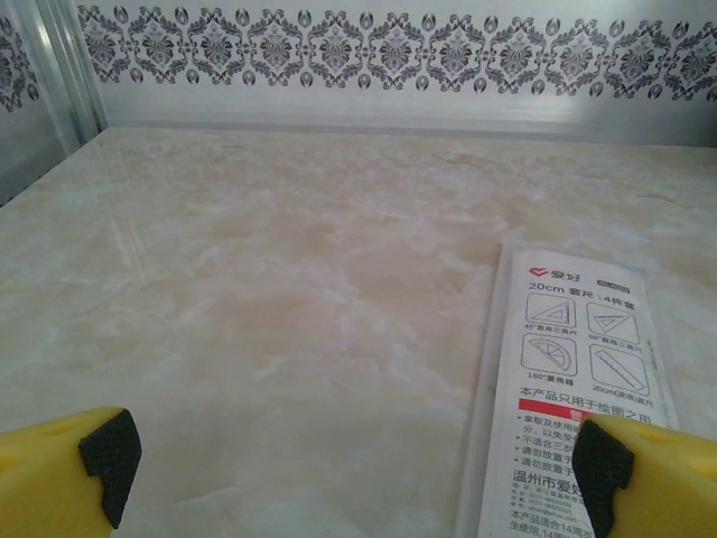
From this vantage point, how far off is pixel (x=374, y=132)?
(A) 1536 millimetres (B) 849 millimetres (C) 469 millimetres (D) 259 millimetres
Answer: (C) 469 millimetres
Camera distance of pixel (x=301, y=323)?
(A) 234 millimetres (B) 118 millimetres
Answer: (A) 234 millimetres
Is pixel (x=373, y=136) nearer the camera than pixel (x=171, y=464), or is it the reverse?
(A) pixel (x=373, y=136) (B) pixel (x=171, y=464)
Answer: (B) pixel (x=171, y=464)
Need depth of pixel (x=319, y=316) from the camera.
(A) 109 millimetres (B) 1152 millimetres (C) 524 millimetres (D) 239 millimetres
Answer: (D) 239 millimetres
